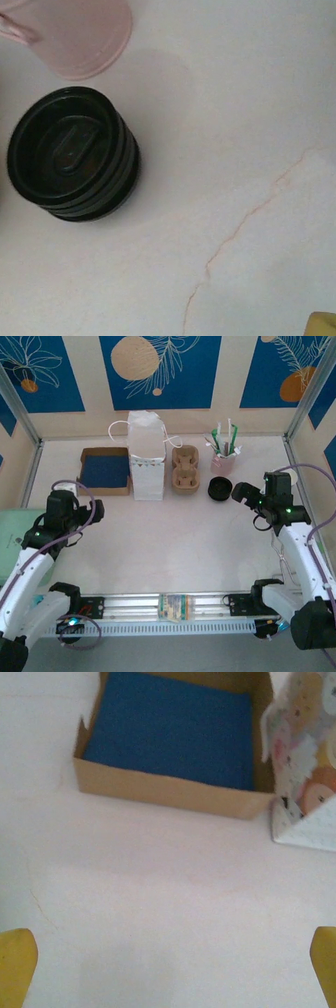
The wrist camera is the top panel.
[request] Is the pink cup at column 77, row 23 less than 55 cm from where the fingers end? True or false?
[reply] True
